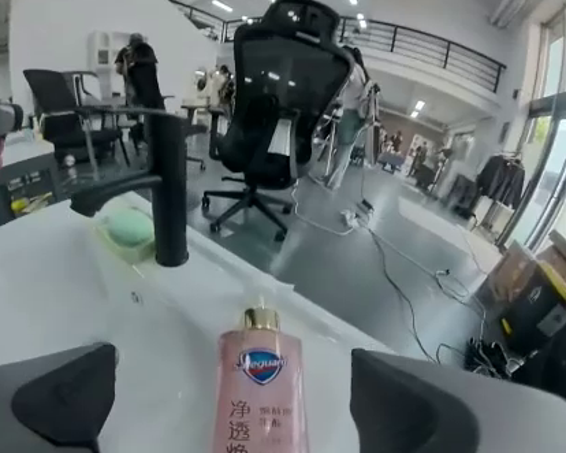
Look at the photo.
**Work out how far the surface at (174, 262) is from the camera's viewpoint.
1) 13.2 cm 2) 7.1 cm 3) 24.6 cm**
3

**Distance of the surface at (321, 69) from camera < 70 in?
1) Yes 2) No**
1

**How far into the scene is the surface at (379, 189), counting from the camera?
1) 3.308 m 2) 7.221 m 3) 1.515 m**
1

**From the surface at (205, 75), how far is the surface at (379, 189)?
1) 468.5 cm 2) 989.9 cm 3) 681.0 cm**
1

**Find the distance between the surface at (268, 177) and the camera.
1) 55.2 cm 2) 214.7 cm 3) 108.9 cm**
3

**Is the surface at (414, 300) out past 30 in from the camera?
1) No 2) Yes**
2

